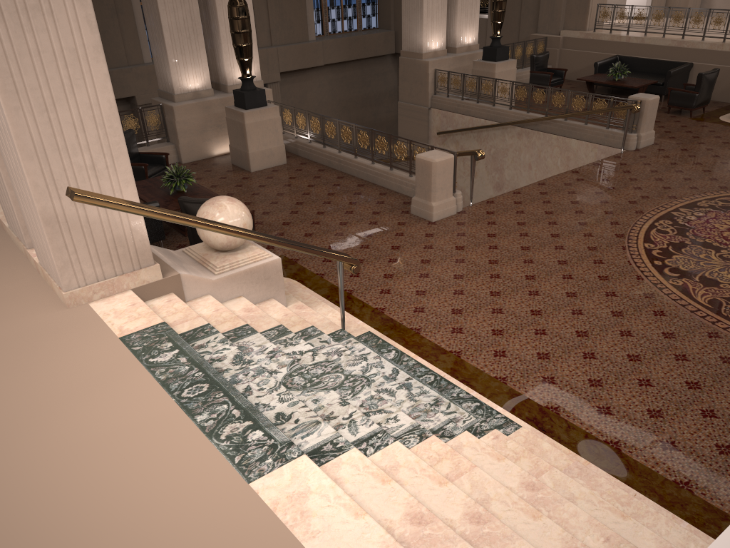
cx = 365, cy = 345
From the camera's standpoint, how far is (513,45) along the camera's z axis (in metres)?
15.5

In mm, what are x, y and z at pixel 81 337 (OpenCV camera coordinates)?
(-1942, -57, 4305)

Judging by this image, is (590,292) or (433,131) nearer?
(590,292)

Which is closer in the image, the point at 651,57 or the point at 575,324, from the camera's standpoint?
the point at 575,324

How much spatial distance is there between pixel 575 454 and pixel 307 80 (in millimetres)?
18380

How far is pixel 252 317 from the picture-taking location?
5.24 m

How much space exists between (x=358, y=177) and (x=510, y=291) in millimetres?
4357

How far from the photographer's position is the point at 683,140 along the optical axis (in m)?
11.2

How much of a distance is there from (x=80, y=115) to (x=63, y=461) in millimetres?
2367

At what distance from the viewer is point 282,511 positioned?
2.92 metres

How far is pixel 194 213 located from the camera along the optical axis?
703cm

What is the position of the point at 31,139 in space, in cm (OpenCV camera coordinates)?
(-217, -134, 409)

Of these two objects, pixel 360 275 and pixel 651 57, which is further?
pixel 651 57

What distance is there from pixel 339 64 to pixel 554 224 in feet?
48.9

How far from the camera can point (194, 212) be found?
23.1 feet

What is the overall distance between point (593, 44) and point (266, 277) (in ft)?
44.5

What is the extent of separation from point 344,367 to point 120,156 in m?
2.21

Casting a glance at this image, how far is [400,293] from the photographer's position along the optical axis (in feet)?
22.1

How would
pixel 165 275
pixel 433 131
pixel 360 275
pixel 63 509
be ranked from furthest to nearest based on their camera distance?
pixel 433 131
pixel 360 275
pixel 165 275
pixel 63 509

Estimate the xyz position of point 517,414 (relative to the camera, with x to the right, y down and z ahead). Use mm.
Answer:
(1201, 537, 4957)

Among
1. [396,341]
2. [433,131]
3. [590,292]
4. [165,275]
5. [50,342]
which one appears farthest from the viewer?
[433,131]

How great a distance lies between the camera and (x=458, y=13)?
13922 mm

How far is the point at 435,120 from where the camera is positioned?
1412 centimetres
